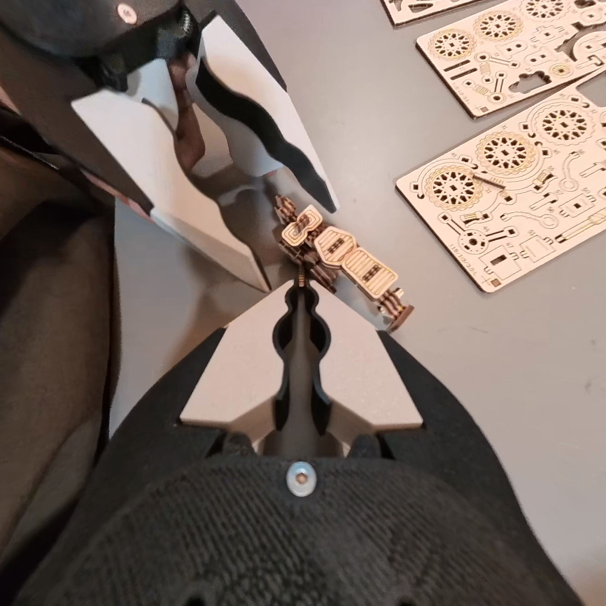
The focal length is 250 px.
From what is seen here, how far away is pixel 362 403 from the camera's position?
0.07 metres

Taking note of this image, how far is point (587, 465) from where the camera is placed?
0.383ft

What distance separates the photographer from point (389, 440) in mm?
60

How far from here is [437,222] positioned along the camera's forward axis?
0.16m

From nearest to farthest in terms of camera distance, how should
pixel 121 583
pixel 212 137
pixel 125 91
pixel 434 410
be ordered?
1. pixel 121 583
2. pixel 434 410
3. pixel 125 91
4. pixel 212 137

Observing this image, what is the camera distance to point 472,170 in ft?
0.54

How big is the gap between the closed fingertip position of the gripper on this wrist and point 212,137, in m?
0.15

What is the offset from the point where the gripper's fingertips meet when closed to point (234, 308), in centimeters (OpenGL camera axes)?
(-4.4, -1.8, -0.9)

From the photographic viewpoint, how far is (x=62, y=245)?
0.16 meters

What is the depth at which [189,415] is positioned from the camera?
65 millimetres

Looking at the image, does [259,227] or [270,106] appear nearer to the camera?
[270,106]

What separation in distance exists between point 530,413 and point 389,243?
0.373ft

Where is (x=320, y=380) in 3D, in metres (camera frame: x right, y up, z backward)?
(0.005, -0.023, -0.075)

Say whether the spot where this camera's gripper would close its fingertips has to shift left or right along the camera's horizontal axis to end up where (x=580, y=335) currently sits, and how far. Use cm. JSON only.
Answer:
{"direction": "right", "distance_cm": 14.4}

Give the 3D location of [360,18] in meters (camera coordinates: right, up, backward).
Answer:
(0.049, 0.244, -0.218)

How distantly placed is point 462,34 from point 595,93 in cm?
10.2

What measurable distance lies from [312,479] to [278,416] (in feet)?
0.08

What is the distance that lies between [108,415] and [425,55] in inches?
13.30

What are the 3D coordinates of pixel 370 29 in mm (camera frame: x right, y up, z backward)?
(56, 229, -213)

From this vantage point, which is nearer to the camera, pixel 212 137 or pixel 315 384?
pixel 315 384

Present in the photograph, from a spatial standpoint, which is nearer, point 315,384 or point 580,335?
point 315,384

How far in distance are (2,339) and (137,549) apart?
0.14m

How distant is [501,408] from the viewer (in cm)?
12.7

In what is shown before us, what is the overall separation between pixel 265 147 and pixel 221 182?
2.51 inches

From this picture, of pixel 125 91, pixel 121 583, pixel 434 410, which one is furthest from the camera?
pixel 125 91

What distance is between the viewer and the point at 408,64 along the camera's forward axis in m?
0.20

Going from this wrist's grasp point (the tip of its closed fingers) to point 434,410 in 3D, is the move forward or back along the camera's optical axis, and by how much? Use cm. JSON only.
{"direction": "back", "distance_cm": 8.6}
